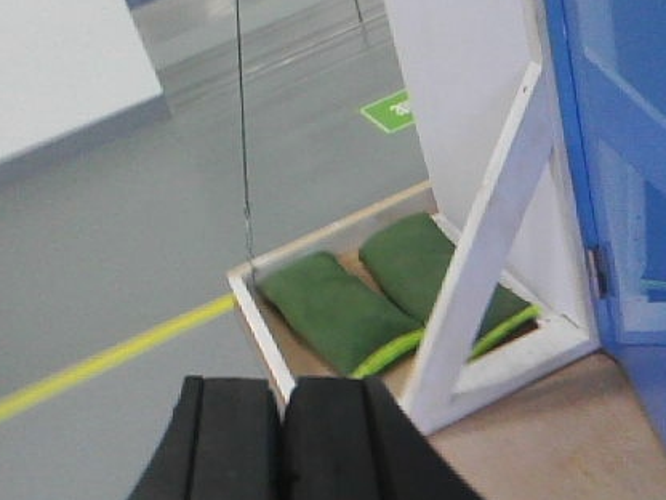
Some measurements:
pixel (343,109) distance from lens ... 2.785 meters
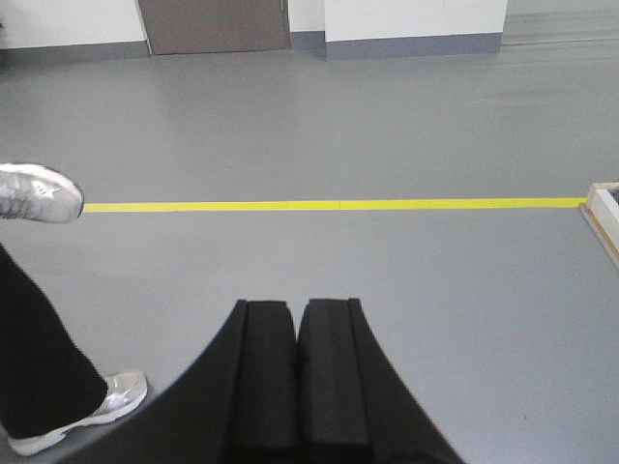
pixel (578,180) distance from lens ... 1.663 meters
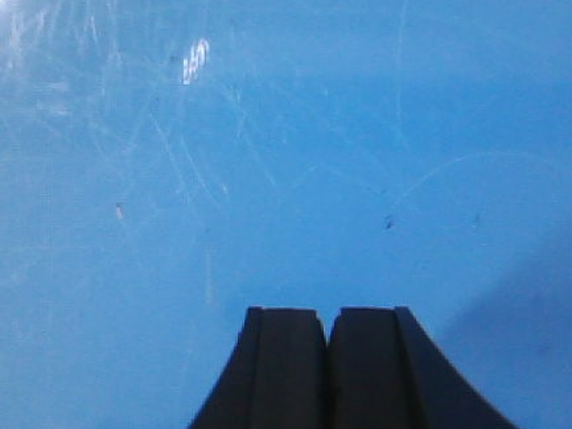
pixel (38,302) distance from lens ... 0.185 meters
